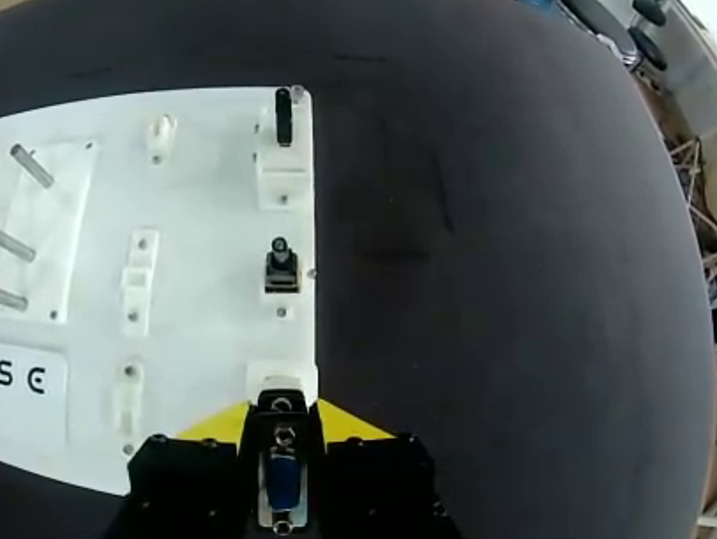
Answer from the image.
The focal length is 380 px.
extra camera distance the point at x=39, y=357 compared to the multi-pin plug near x=279, y=485 (millimetres)	54
farther target (the point at x=445, y=121, the point at x=311, y=379)	point at x=445, y=121
distance camera to the point at x=246, y=198 (millimetres)	199
camera range to the point at x=165, y=73 (millimetres)	224
the point at x=248, y=257 camera range (millimetres)	191
the multi-pin plug near x=279, y=485 → the point at x=311, y=379 length (millimetres)	88
real distance the point at x=445, y=121 to the point at x=34, y=534 (millimetres)	401
depth of the point at x=34, y=534 (millimetres)	117
